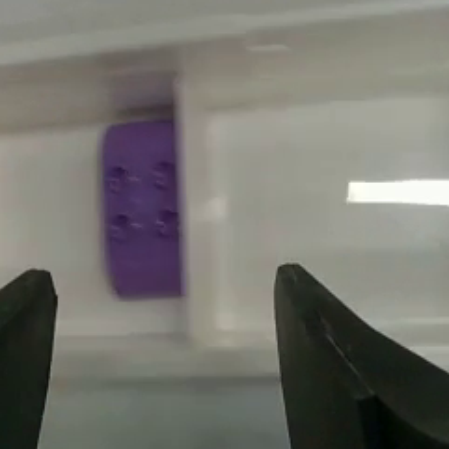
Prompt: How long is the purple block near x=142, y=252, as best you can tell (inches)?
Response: ~2.3 in

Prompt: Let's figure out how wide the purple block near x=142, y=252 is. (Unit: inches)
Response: ~1.0 in

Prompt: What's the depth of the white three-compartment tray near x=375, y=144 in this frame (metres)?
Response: ~0.248 m

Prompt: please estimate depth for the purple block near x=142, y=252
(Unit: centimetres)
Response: ~23.7 cm

